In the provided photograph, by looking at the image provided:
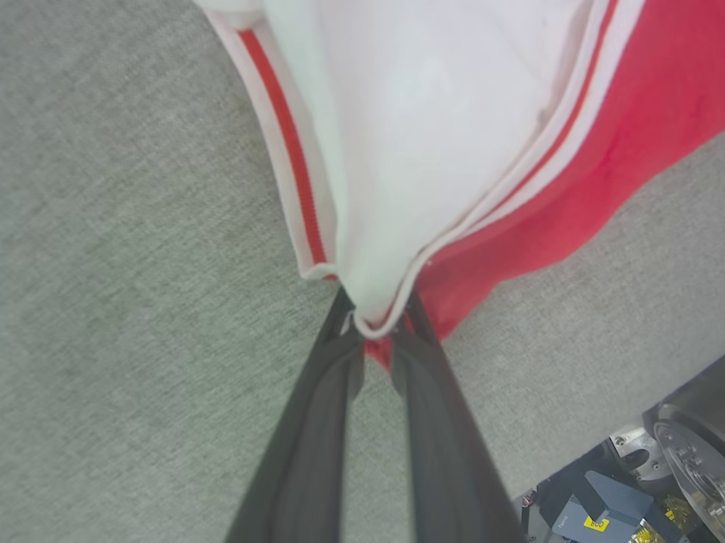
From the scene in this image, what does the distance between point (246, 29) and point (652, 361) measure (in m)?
0.18

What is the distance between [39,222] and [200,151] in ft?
0.17

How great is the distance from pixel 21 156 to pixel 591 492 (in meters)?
0.53

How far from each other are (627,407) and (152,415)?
0.588ft

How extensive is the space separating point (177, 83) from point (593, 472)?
52.0cm

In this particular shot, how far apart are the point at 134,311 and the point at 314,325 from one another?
0.175 ft

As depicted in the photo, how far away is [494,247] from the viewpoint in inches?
4.38

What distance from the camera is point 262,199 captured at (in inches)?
4.26

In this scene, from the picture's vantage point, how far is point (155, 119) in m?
0.10

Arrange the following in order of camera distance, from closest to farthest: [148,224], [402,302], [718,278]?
[402,302]
[148,224]
[718,278]

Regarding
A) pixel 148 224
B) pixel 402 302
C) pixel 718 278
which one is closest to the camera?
pixel 402 302

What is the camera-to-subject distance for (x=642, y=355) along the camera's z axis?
13.7 centimetres

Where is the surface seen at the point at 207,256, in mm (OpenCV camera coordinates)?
(-45, -5, 112)

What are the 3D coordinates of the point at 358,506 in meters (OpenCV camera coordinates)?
(-0.001, 0.091, 0.145)

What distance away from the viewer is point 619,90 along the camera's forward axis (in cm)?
9.7

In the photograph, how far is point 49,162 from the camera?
10.4cm

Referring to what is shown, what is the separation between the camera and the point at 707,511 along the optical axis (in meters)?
0.34

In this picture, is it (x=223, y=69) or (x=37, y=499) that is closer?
(x=223, y=69)

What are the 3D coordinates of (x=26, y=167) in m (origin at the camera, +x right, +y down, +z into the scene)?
(-0.092, -0.029, 0.104)

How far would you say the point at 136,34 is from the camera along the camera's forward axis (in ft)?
0.32

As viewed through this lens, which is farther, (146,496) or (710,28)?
(146,496)

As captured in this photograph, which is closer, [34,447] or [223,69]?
[223,69]

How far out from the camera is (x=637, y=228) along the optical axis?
121 millimetres
